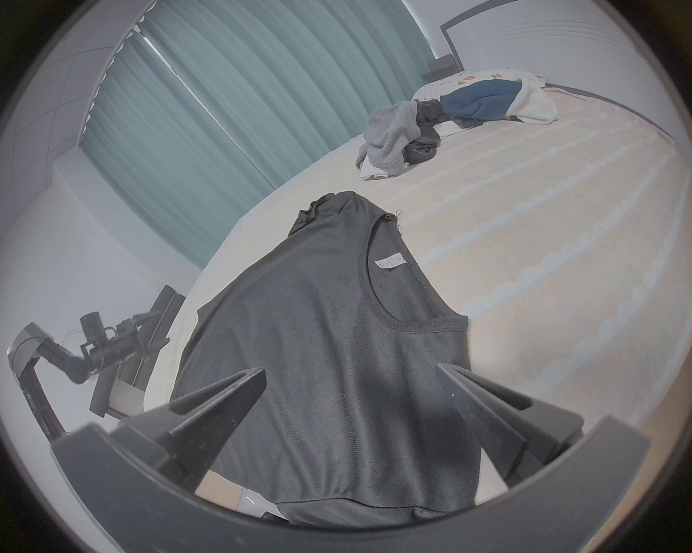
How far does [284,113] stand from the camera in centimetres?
107.6

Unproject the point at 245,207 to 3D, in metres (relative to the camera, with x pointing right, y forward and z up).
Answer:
(-0.969, 1.617, 0.676)

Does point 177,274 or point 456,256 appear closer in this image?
point 456,256

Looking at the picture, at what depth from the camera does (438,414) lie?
101mm

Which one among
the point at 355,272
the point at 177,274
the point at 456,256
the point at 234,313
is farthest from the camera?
the point at 177,274

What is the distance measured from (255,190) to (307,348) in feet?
5.752

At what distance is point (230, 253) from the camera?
74.9 cm

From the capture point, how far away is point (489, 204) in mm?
184

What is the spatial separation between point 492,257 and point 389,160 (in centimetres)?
27.0

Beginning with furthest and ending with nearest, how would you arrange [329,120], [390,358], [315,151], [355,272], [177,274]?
[177,274], [315,151], [329,120], [355,272], [390,358]

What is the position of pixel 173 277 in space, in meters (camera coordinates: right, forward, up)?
(-2.138, 1.806, -0.009)

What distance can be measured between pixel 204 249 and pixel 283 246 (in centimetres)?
228.4

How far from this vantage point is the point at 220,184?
1.420 metres

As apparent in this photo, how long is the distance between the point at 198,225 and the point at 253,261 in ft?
6.331

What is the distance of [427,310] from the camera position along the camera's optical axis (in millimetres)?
153

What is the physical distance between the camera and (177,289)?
181.9cm

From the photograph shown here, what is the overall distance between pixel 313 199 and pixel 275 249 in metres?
0.229

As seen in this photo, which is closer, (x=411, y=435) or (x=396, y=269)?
(x=411, y=435)

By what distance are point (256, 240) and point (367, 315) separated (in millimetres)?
564

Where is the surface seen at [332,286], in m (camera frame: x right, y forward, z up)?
(-0.017, 0.235, -0.012)

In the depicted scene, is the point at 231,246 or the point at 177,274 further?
the point at 177,274

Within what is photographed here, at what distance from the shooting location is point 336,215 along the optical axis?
1.116ft

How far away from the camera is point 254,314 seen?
11.81 inches
